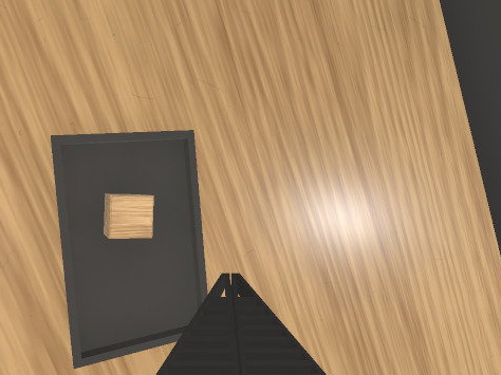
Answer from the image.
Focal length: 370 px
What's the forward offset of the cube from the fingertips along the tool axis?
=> 5.1 inches
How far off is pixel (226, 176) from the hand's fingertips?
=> 8.9 inches
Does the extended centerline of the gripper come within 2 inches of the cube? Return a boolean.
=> False
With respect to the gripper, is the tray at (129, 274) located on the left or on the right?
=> Left
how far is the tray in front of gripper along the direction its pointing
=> 5.0 inches
